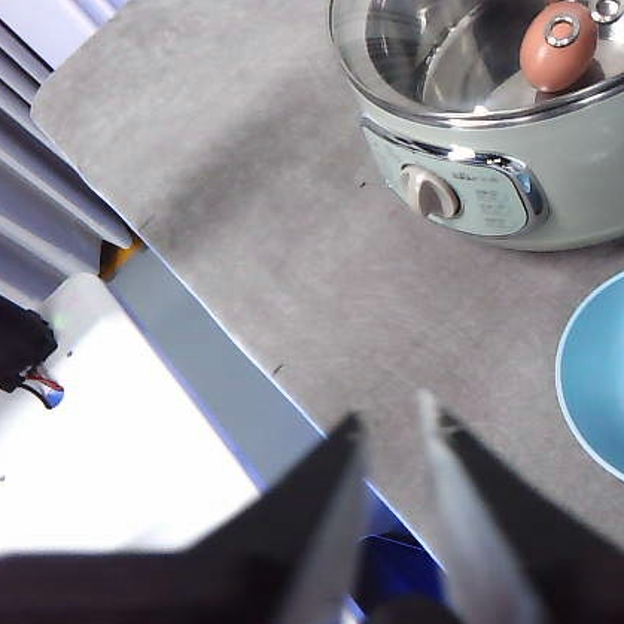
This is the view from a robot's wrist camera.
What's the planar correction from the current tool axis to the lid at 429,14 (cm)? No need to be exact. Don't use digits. right two centimetres; up eight centimetres
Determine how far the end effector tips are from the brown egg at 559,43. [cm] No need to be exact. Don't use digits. thirty-two centimetres
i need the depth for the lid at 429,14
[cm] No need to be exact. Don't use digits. forty-five centimetres
